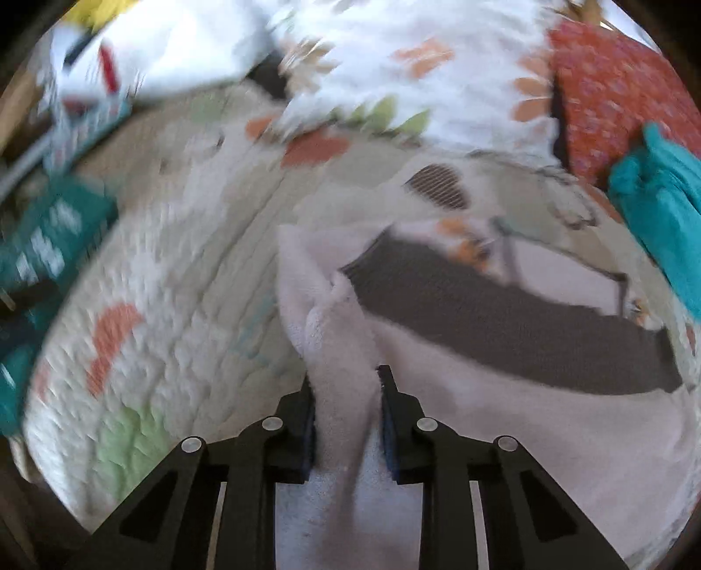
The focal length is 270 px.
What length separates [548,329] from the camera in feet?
0.532

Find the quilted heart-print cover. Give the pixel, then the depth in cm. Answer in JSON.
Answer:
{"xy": [175, 272], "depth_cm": 20.8}

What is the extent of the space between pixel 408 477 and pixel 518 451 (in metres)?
0.033

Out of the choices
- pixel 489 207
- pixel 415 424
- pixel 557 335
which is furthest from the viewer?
pixel 489 207

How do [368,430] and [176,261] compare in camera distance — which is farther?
[176,261]

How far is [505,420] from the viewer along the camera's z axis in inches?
5.16

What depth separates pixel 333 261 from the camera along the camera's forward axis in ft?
0.689

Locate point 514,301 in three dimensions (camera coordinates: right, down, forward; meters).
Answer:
(0.130, 0.000, 0.180)

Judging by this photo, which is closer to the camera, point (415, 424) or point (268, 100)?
point (415, 424)

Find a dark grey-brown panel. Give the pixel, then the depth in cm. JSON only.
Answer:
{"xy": [482, 307], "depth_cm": 17.6}

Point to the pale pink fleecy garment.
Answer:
(337,333)

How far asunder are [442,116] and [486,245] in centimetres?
19.9

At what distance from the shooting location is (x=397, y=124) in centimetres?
29.7

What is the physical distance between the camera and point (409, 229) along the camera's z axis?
22.2cm

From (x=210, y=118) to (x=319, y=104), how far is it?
286mm

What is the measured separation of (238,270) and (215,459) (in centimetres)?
18.1

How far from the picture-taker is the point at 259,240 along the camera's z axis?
236mm

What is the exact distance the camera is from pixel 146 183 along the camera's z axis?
295 mm

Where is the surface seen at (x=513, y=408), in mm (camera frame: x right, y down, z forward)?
(103, 66, 134)

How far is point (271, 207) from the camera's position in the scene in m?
0.259
